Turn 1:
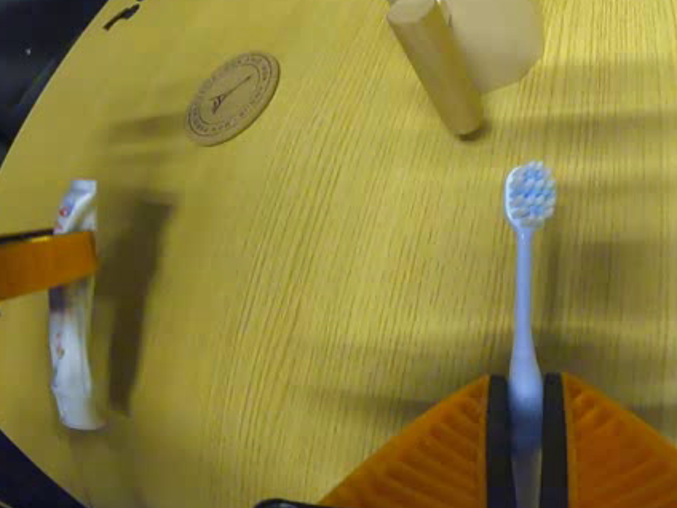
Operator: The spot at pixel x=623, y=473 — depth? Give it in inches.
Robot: 3.2 in.
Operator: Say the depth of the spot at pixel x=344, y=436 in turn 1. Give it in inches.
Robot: 9.6 in.
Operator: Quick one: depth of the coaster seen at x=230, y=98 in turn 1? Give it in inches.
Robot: 15.3 in.
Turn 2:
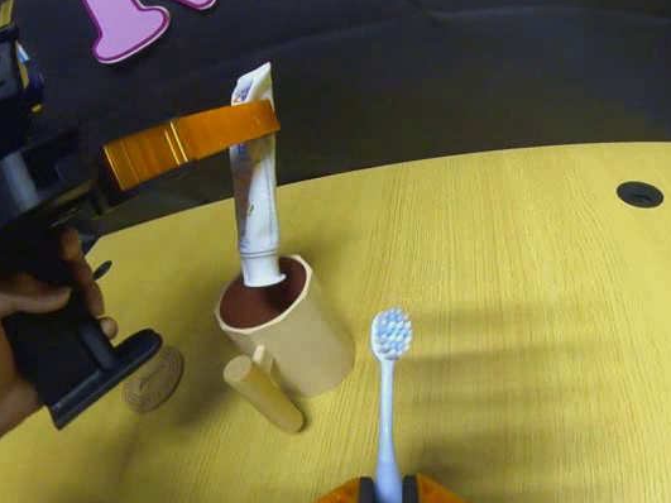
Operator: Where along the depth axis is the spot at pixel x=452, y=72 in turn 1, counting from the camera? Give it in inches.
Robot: 8.2 in.
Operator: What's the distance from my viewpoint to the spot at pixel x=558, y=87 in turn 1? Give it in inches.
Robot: 9.9 in.
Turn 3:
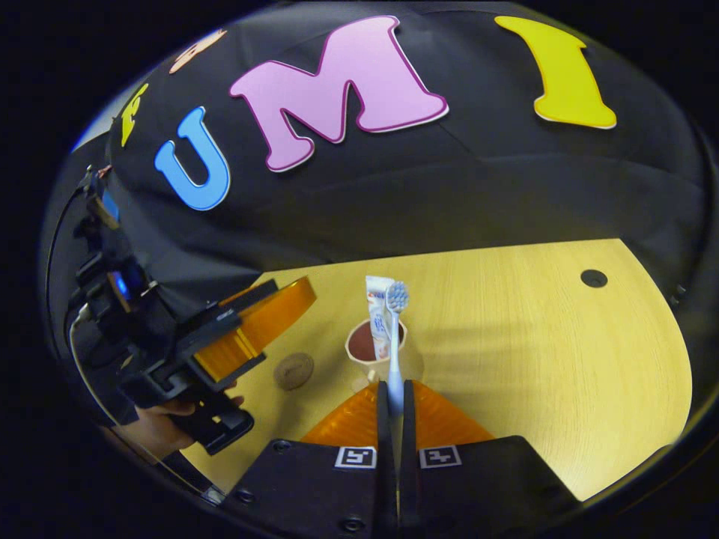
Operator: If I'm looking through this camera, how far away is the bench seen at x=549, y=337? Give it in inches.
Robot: 10.4 in.
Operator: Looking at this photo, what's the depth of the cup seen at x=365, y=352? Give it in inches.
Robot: 12.1 in.
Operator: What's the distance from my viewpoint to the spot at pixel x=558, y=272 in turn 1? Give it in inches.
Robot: 8.6 in.
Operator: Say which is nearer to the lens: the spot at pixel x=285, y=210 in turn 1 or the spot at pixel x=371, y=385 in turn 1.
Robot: The spot at pixel x=371, y=385 in turn 1.
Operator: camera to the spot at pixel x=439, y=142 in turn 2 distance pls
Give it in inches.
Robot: 20.8 in.
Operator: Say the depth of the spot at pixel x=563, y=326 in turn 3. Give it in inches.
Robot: 10.4 in.
